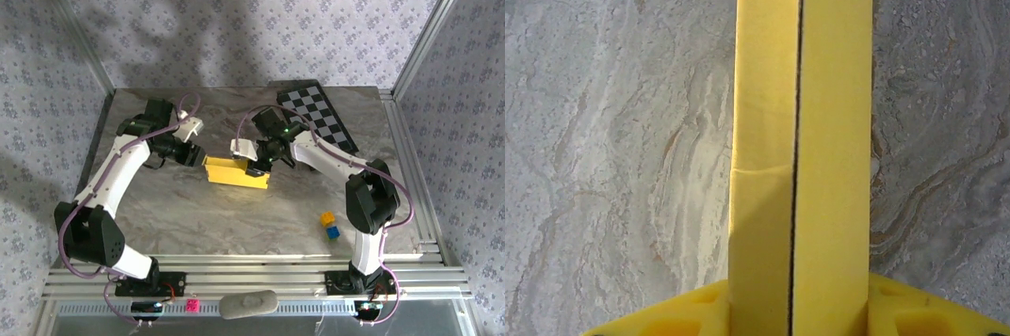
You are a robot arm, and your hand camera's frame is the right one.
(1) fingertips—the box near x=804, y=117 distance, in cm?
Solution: Distance from the claw tips to the box near x=804, y=117 is estimated at 4.8 cm.
